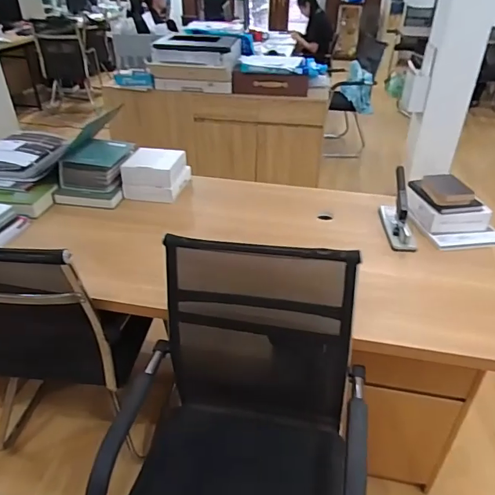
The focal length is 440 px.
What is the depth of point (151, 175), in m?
1.529
